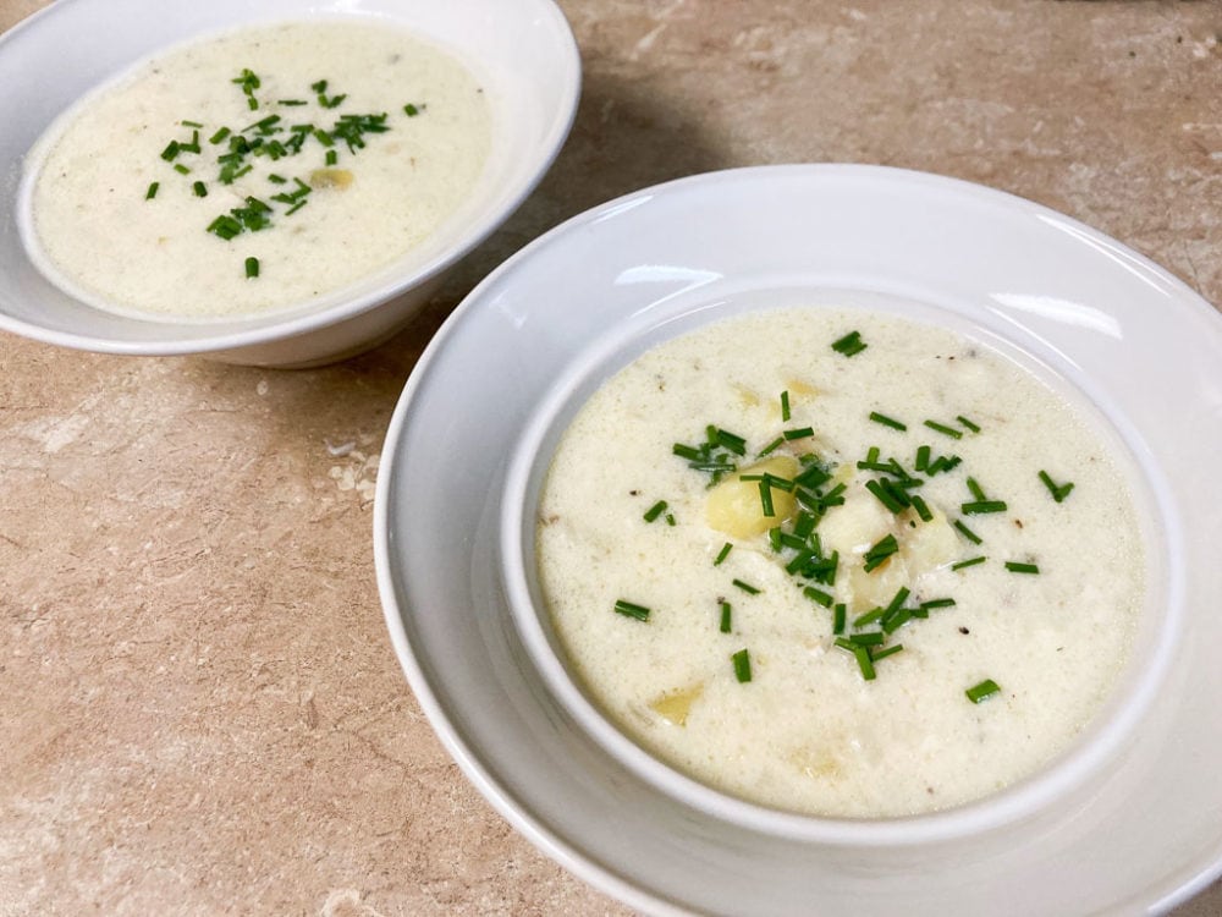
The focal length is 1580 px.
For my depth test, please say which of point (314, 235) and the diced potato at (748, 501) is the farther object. point (314, 235)
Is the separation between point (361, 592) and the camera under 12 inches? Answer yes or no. no
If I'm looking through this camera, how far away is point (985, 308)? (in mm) 432 millimeters
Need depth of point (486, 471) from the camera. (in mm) 397 millimeters
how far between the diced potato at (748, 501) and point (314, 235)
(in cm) 17.5 centimeters
